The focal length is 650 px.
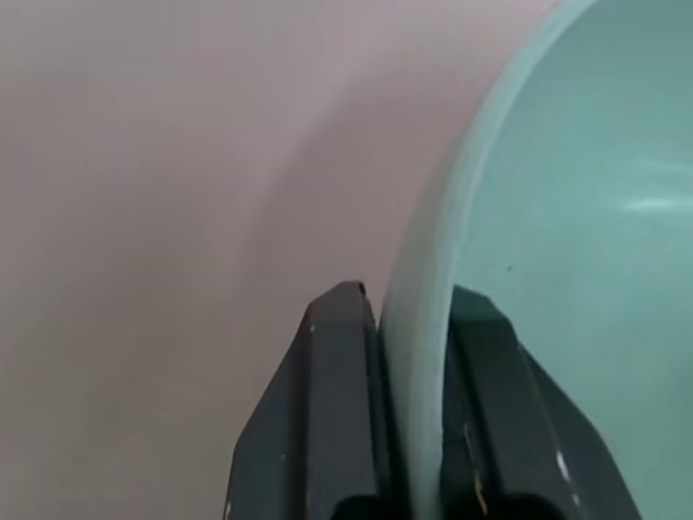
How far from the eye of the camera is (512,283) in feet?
0.386

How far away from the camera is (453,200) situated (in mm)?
68

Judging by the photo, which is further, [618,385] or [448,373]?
[618,385]

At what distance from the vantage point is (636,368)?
126 millimetres

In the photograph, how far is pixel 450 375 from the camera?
0.228 feet

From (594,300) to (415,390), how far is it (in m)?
0.070

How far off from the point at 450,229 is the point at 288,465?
0.093 feet

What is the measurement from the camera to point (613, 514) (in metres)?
0.059

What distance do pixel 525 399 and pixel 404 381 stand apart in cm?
1.2

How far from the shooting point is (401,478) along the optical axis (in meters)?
0.065

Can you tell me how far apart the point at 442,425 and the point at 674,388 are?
0.082m

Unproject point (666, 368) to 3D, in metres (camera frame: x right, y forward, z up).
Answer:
(0.062, 0.127, -0.021)

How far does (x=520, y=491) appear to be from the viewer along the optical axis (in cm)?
5.8

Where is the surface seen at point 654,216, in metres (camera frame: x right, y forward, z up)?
(0.060, 0.128, 0.009)

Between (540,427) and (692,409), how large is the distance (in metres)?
0.082

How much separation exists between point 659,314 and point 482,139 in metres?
0.078

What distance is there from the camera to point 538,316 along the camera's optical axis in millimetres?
120

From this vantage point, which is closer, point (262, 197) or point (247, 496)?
point (247, 496)

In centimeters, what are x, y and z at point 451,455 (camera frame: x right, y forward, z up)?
(1.0, 6.4, -1.9)

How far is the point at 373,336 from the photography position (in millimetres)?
75
